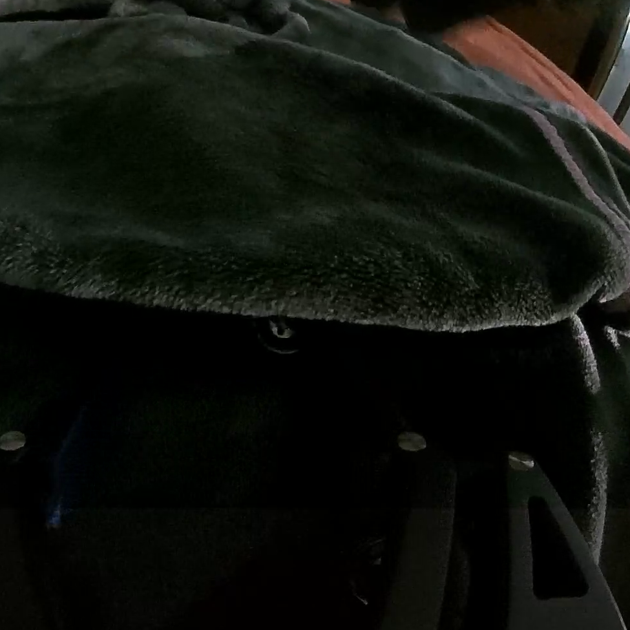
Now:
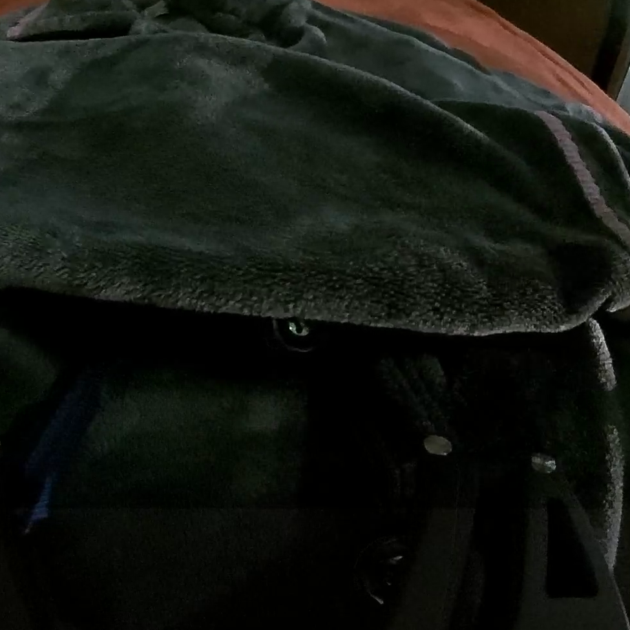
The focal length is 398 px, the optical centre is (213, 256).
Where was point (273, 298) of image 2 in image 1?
[254, 295]
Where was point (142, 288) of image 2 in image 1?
[116, 285]
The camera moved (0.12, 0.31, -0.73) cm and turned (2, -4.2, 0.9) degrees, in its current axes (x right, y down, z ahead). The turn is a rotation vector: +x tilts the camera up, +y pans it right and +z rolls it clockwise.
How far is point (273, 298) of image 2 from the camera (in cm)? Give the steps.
Match in image 1: (254, 295)
Lens distortion: small
Corrected for the turn = (254, 295) rotated by (-2, 4.2, -0.9) degrees = (285, 309)
Disparity in x = 285 - 273 = 12 px
Pixels from centre = 285 - 213 = 72 px
Depth = (focal length × move right - pixels from centre × move ahead) / disparity = (398 × 0.12 - 72 × (-0.73)) / 12 = (47.76 - (-52.56)) / 12 = 100.32 / 12 = 8.4 cm
